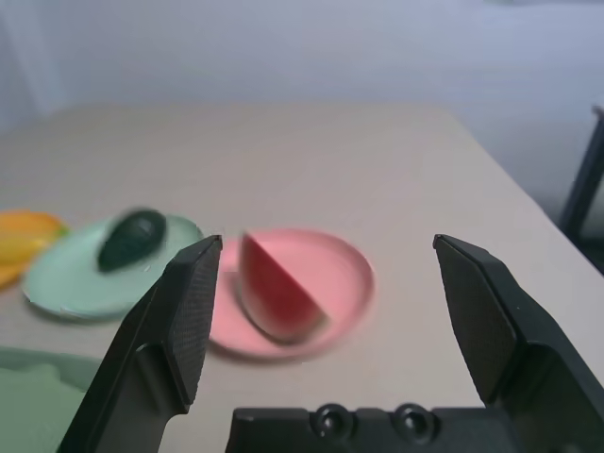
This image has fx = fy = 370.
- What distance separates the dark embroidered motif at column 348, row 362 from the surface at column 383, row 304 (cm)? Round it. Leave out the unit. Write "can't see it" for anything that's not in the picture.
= can't see it
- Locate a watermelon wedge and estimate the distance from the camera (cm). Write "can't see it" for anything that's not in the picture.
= column 275, row 297, 34 centimetres
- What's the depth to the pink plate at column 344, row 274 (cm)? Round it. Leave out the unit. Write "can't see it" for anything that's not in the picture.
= 42
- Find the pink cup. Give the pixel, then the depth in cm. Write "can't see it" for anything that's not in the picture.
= can't see it
